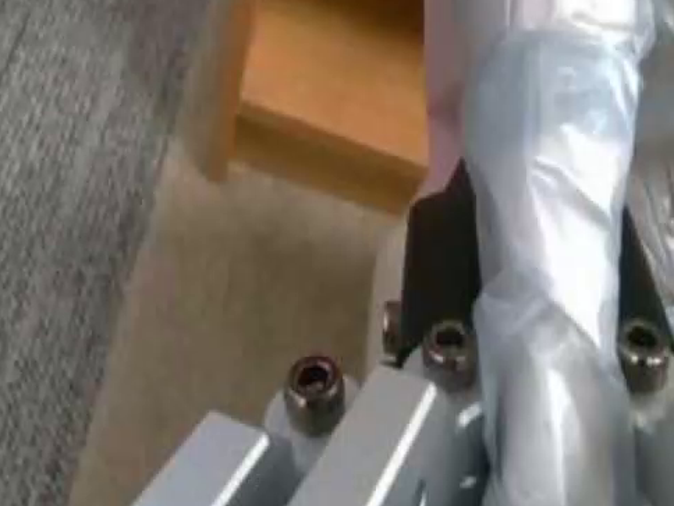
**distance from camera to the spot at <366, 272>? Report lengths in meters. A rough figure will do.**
0.48 meters

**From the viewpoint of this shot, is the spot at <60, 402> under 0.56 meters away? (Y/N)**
Y

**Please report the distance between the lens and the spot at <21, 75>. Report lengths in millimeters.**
470 millimeters

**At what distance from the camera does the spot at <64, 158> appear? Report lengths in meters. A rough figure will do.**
0.46 meters

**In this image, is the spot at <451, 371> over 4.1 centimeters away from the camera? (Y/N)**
Y

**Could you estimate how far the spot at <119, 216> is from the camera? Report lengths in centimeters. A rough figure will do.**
45 centimeters

